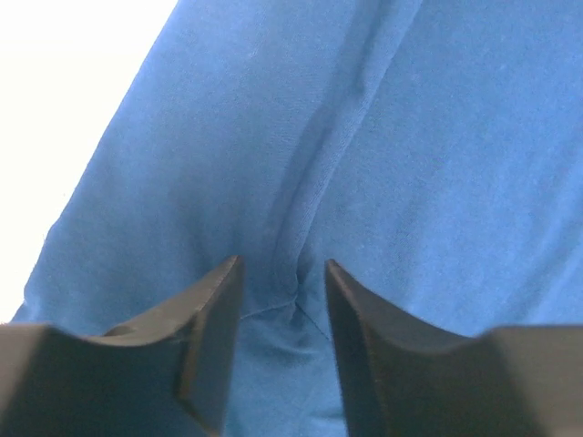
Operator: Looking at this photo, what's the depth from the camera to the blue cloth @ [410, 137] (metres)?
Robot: 0.160
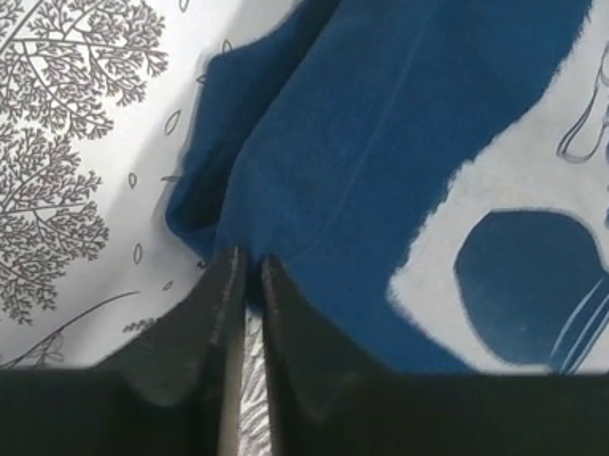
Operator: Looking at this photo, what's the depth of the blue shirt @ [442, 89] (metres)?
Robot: 0.192
